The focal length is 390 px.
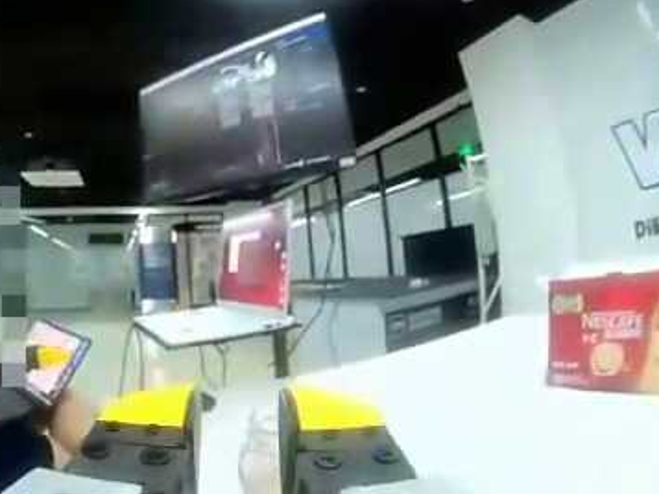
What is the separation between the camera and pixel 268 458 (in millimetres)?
162

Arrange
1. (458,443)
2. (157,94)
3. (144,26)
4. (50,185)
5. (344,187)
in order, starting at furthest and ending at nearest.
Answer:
(344,187), (50,185), (144,26), (157,94), (458,443)

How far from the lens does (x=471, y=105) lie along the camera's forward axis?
3559mm

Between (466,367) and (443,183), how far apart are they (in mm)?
3499

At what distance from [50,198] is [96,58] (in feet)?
8.138

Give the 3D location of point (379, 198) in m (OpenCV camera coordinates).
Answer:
(0.632, -0.595, 4.865)

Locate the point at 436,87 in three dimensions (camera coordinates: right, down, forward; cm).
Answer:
(108.9, -147.4, 345.1)

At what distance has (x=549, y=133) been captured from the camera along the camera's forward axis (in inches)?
90.85

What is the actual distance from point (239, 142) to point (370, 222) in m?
4.248

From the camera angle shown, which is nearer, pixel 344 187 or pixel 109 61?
pixel 109 61

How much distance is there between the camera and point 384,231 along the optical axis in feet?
15.827

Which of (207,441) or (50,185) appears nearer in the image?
(207,441)

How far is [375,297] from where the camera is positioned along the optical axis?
245.5 centimetres

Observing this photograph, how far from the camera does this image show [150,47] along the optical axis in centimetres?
226.0

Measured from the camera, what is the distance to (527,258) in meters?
2.536

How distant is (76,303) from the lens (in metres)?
3.860

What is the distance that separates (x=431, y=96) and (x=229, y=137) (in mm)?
3283
